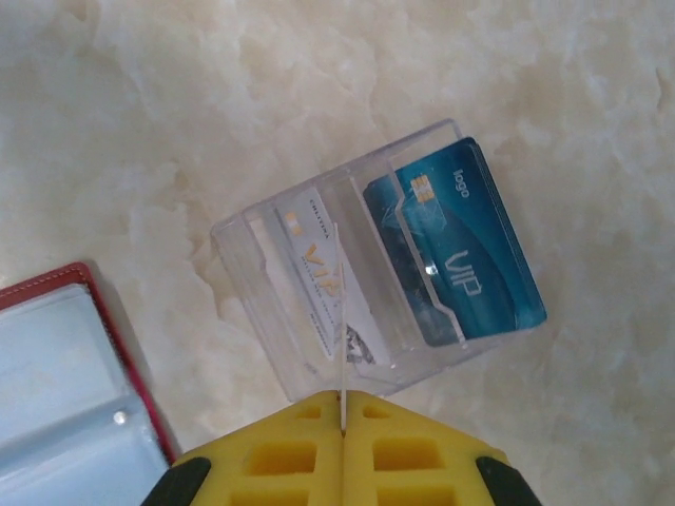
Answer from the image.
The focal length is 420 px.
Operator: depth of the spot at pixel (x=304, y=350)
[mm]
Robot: Approx. 229 mm
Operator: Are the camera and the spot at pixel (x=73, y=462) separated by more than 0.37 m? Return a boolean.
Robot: False
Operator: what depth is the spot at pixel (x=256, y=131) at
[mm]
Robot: Approx. 223 mm
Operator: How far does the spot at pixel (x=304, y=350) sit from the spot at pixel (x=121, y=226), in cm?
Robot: Approx. 11.5 cm
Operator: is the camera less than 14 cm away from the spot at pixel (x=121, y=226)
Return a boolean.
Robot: False
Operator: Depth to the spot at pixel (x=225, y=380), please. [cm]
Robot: Approx. 22.1 cm
